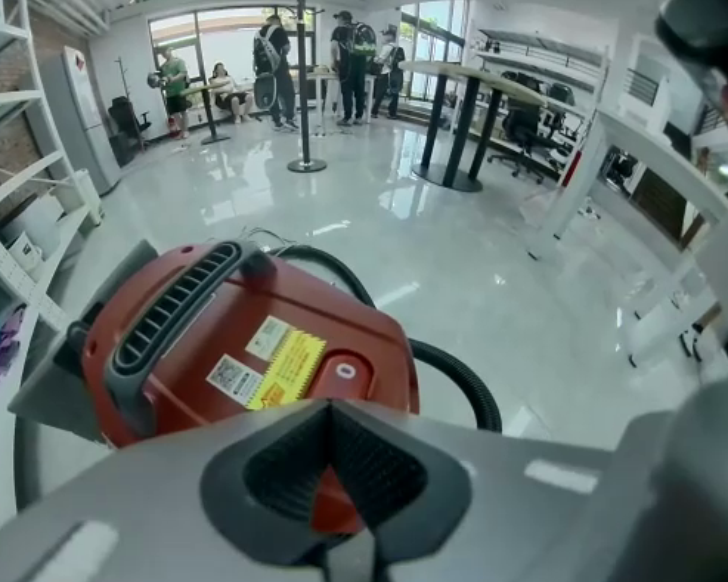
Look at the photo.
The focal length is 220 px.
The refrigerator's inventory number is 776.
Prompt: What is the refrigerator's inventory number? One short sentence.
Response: The refrigerator's inventory number is 776.

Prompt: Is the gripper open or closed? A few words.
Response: Closed at the tips

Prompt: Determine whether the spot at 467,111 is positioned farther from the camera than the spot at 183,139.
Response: no

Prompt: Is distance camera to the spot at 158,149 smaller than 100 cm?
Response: no

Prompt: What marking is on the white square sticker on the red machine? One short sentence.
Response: It has a black-and-white QR code printed on it.

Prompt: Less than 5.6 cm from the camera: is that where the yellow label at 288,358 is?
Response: no

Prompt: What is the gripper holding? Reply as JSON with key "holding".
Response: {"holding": null}

